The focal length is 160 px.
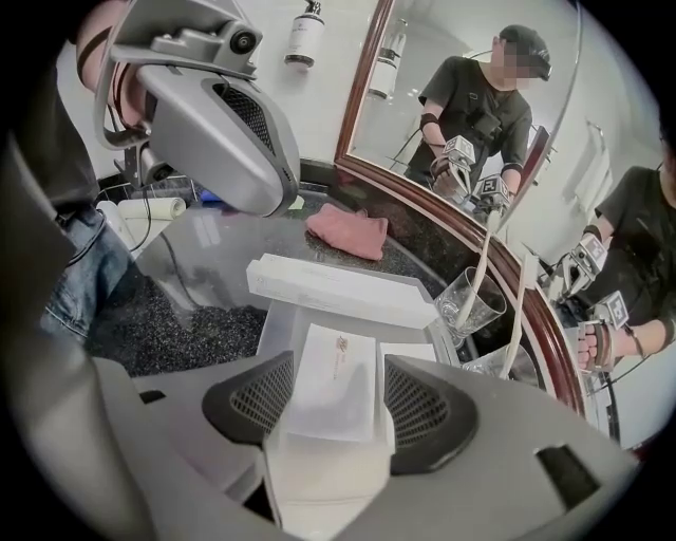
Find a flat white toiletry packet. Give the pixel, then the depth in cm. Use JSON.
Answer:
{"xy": [329, 365], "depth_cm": 11.4}

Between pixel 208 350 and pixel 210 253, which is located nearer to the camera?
pixel 208 350

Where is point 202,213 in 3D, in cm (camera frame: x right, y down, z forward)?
(-31.1, -13.5, 27.9)

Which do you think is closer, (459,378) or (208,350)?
(459,378)

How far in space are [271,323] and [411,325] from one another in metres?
0.14

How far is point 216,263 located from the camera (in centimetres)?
20.8

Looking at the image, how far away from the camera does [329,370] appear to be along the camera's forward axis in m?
0.11

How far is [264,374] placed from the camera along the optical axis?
7.7 centimetres

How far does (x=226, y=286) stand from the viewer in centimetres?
18.9

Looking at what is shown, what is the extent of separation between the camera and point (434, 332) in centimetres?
15.4

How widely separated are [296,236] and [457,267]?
312 millimetres

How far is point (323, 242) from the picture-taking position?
29.4 centimetres

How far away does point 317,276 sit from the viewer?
141 millimetres

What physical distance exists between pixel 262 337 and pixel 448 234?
31.8cm

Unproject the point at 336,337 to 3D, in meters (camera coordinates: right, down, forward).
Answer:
(-0.003, 0.055, 0.130)

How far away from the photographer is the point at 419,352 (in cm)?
13.4

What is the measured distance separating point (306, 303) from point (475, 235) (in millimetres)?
283

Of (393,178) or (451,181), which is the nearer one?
(451,181)

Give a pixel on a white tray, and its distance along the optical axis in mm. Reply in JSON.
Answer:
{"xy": [278, 318], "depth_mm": 131}
